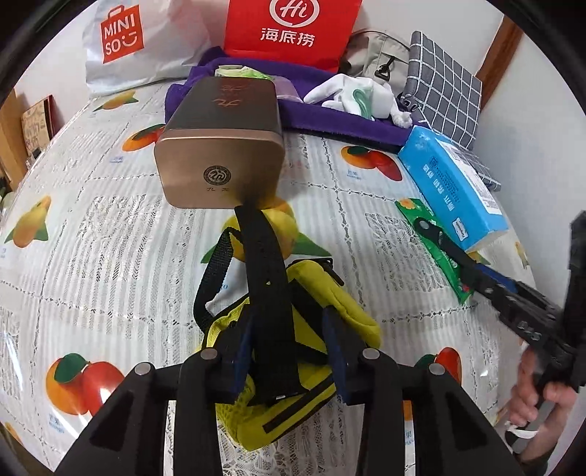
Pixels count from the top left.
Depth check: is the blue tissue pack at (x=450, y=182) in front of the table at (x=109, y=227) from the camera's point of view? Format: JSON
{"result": false}
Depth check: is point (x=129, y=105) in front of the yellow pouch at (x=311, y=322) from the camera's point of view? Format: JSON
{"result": false}
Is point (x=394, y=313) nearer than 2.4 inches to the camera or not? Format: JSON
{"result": false}
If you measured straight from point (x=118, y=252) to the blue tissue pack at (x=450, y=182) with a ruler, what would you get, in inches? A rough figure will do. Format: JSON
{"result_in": 12}
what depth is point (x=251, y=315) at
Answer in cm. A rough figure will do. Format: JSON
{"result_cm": 10}
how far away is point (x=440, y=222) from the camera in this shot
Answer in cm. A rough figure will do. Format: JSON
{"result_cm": 21}
